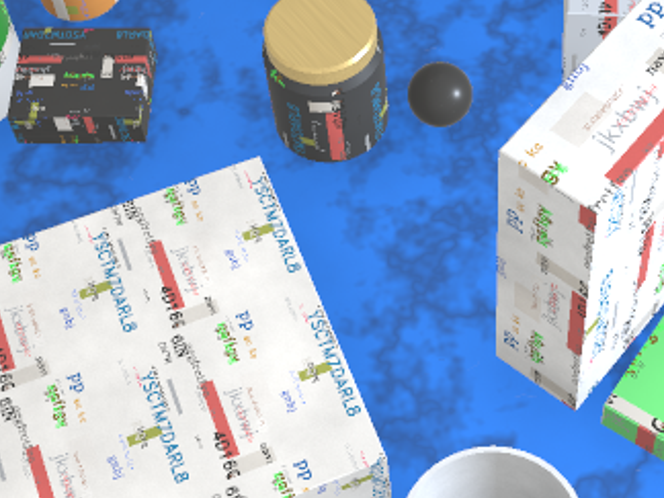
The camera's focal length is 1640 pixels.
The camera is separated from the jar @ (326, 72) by 0.915 meters.
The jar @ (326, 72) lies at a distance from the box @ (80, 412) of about 0.226 meters.
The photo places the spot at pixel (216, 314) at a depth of 0.887 meters.
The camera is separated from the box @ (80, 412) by 0.864 meters.
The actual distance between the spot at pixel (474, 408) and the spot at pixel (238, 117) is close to 0.244 meters.
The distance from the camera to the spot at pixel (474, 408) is 0.906 meters.
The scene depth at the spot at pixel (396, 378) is 0.919 meters.
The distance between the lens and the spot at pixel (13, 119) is 0.997 meters.
